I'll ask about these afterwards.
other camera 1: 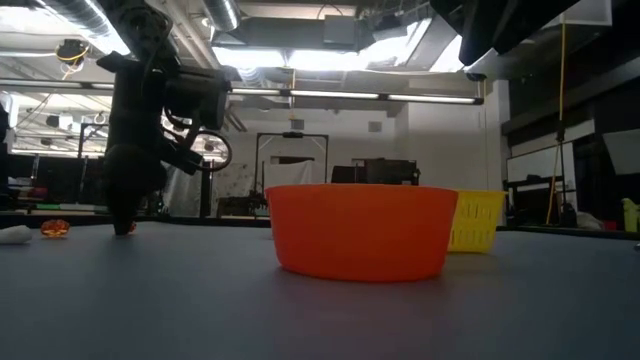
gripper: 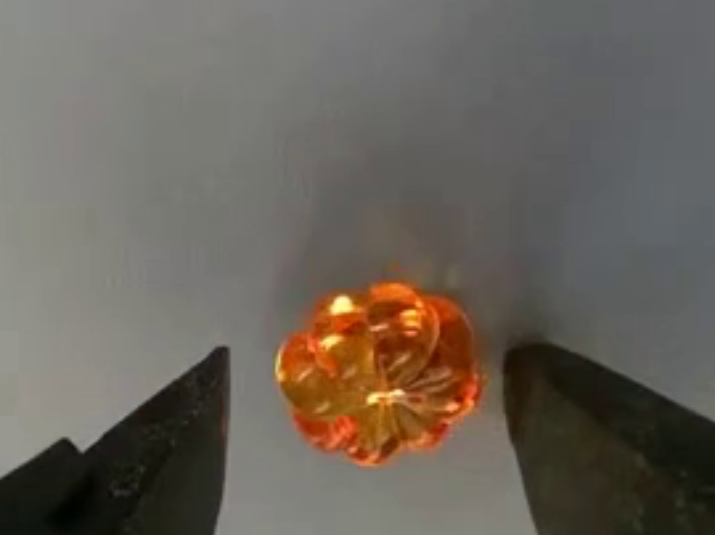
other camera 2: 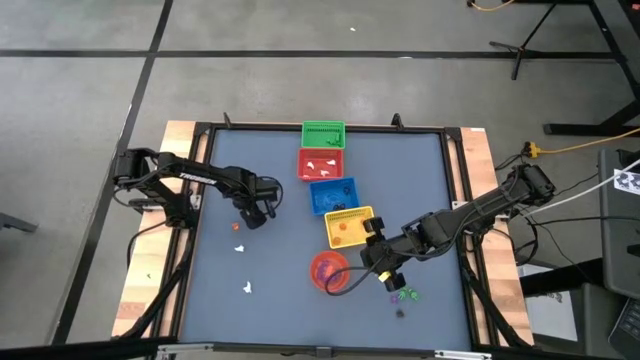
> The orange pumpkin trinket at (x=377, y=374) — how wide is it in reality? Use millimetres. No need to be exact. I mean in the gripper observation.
Approximately 25 millimetres.
